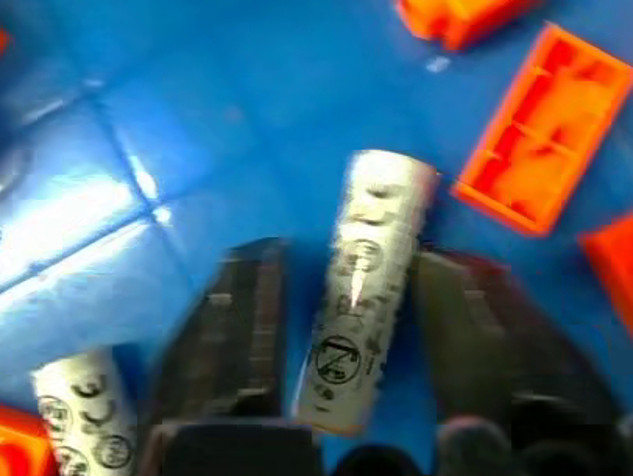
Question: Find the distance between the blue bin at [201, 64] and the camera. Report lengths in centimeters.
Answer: 12.0

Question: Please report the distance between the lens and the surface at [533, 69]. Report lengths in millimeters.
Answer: 104

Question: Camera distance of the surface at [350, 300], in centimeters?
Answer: 11.1

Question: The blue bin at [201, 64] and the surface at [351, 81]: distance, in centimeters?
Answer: 2.9

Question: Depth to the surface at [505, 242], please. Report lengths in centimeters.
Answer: 11.5

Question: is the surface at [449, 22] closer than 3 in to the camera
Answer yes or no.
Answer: no

